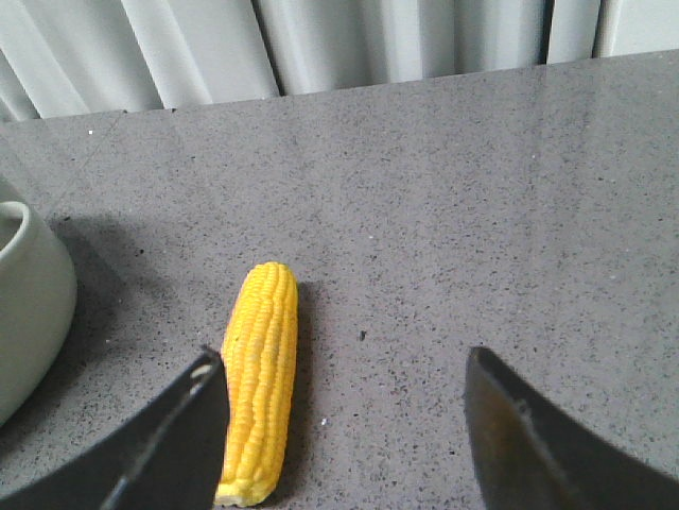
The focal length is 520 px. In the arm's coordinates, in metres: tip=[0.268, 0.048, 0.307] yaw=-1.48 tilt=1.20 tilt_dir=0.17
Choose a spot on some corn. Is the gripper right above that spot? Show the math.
Corn: at (260, 339)
Where the gripper would land: below the image
Offset right in the image ≈ -0.079 m
Offset up in the image ≈ 0.130 m
Image right, in the arm's axes = (cos(yaw), sin(yaw)) = (cos(-1.48), sin(-1.48)) = (0.091, -0.996)
Image up, in the arm's axes = (-sin(yaw), cos(yaw)) = (0.996, 0.091)
Move = offset right × image right + offset up × image up = -0.079 × (0.091, -0.996) + 0.130 × (0.996, 0.091) = (0.122, 0.091) m
Goal = tip + move = (0.268, 0.048) + (0.122, 0.091) = (0.390, 0.139) m
Distance to move = √(0.122² + 0.091²) = 0.152 m
Lined up (within 0.02 m)? 0.152 ≥ 0.02, so no
